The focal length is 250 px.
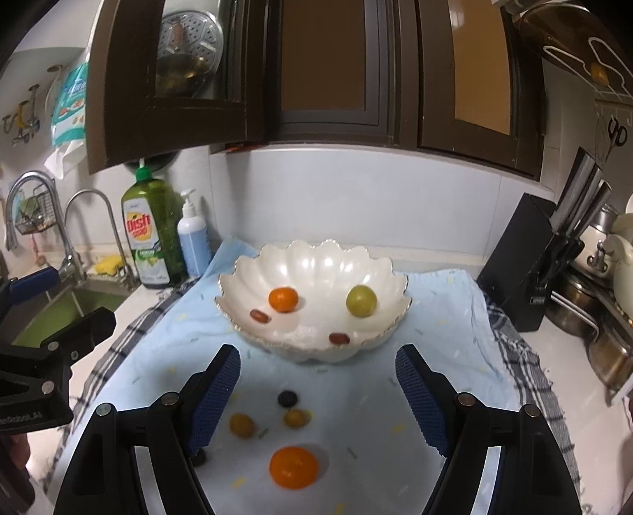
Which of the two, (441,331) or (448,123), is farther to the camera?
(448,123)

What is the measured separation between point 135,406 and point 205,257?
0.326 metres

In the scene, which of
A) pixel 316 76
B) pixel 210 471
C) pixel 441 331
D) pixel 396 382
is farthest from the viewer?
pixel 316 76

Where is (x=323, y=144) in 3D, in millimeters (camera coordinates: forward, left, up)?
(472, -14, 225)

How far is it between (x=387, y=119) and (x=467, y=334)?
482 millimetres

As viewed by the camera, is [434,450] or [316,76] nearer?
[434,450]

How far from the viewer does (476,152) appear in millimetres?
451

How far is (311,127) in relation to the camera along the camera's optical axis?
54.5cm

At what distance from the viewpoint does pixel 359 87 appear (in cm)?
49.8

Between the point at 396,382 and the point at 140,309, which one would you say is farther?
the point at 140,309

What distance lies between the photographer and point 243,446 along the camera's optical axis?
0.200 meters

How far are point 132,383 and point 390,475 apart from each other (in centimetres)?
33.4

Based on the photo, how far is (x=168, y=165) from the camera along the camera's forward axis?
1.501ft

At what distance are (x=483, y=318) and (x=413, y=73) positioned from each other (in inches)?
19.64

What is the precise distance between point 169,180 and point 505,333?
2.393 feet

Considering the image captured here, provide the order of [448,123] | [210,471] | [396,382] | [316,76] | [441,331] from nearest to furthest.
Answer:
[210,471]
[396,382]
[441,331]
[448,123]
[316,76]

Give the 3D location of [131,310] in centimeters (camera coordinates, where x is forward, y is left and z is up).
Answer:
(39.6, 36.8, -9.7)

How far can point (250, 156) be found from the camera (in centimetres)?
44.5

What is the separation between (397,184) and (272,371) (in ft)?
1.257

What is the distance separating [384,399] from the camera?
25.5 cm

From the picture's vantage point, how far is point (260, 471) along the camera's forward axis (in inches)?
6.91

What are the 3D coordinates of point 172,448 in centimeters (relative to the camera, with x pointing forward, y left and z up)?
(4.6, 4.0, -5.1)

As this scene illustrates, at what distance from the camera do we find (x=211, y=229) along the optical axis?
0.521 m
